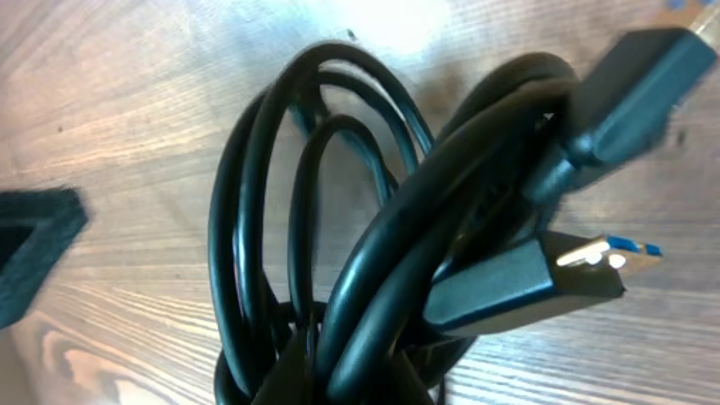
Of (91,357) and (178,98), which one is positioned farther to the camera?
(91,357)

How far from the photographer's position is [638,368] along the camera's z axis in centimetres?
18.7

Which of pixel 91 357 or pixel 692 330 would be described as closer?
pixel 692 330

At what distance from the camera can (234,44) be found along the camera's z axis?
0.852 feet

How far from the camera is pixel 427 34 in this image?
194mm

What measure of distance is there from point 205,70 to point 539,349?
0.240 metres

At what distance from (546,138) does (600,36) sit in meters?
0.113

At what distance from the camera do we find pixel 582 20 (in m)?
0.162

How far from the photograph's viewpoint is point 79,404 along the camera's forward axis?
1.965 ft

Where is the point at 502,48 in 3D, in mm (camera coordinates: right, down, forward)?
(56, -61, 179)

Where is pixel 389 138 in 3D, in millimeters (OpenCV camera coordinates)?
(14, -31, 217)

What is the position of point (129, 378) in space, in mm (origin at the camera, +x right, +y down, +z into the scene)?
(-242, 185, 480)

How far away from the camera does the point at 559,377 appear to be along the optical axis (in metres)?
0.207

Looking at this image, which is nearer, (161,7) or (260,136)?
(260,136)

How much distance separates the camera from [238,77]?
265mm

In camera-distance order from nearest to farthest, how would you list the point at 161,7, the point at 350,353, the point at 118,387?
1. the point at 350,353
2. the point at 161,7
3. the point at 118,387

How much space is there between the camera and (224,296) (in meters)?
0.109

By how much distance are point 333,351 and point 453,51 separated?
156mm

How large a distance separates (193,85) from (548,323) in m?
0.245

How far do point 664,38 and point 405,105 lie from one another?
0.392 feet

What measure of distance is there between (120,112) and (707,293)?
37.2 cm

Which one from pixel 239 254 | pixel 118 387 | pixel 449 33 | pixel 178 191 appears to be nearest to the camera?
pixel 239 254

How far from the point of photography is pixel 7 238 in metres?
0.188
